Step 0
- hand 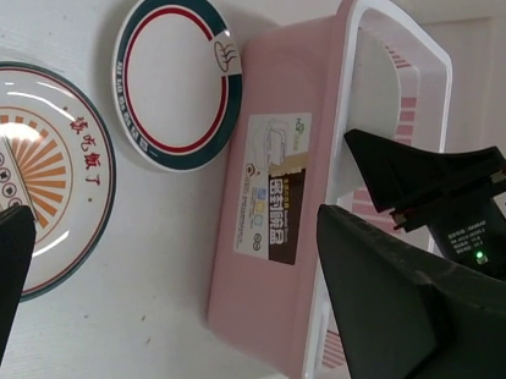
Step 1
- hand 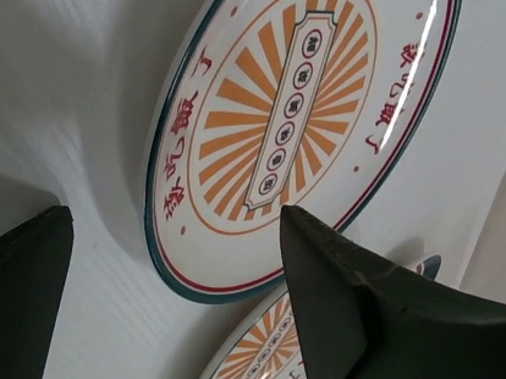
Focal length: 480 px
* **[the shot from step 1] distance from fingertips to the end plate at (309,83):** 8.3 centimeters
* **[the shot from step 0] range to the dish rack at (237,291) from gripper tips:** 37.8 centimeters
